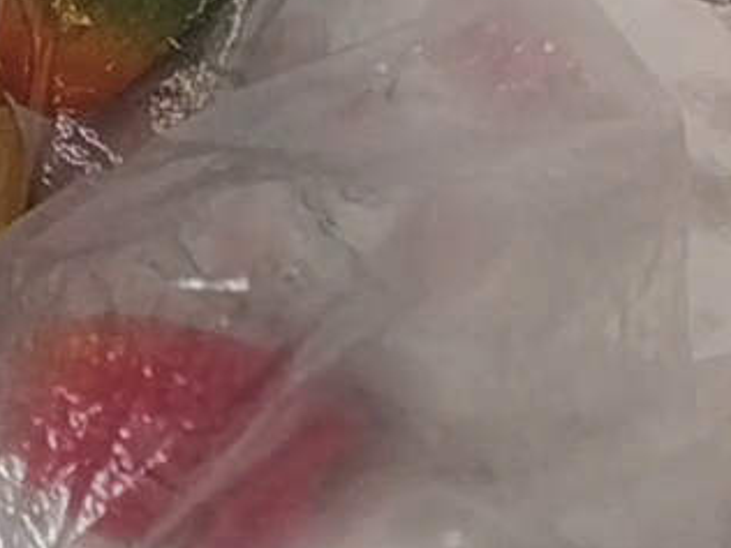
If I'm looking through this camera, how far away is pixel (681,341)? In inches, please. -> 6.0
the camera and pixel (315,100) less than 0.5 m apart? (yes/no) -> yes
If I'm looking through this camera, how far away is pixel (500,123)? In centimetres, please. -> 18.5
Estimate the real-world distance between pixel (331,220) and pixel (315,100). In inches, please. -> 1.5
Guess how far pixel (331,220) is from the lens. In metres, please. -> 0.201
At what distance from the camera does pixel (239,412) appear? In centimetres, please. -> 17.6
